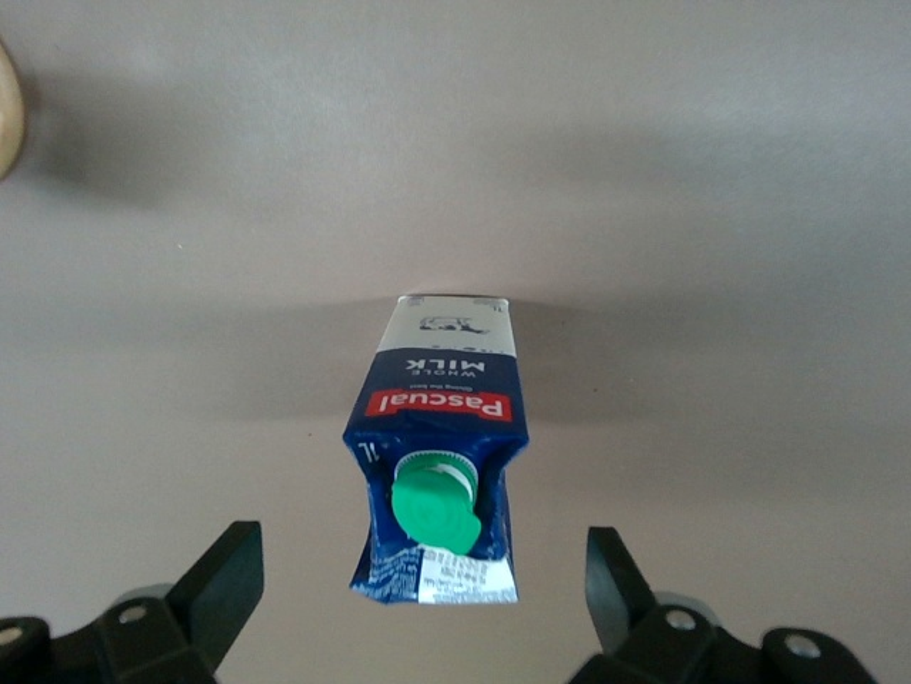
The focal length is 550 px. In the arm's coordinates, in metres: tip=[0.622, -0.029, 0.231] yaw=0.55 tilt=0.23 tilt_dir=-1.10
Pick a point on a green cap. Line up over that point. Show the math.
Green cap: pixel (434, 488)
Where the gripper would land: (431, 505)
Error right in the image ≈ 0.001 m
Error up in the image ≈ 0.006 m
Image right, in the arm's axes = (cos(yaw), sin(yaw)) = (cos(0.55), sin(0.55)) = (0.853, 0.523)
Image up, in the arm's axes = (-sin(yaw), cos(yaw)) = (-0.523, 0.853)
Move = error right × image right + error up × image up = 0.001 × (0.853, 0.523) + 0.006 × (-0.523, 0.853) = (-0.002, 0.006) m
New position = tip + move = (0.622, -0.029) + (-0.002, 0.006) = (0.620, -0.023) m
Length of the move = √((-0.002)² + 0.006²) = 0.006 m
Lined up to begin with (within 0.02 m)? 0.006 < 0.02, so yes
